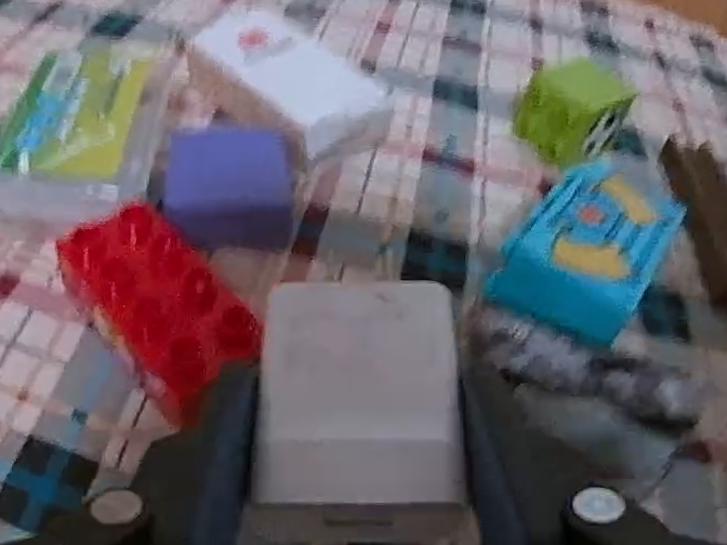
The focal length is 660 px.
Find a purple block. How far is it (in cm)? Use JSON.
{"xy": [227, 181], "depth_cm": 20.0}
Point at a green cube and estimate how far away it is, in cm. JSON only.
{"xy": [570, 113], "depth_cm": 25.2}
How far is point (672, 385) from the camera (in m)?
0.153
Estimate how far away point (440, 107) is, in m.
0.284
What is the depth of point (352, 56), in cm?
30.9
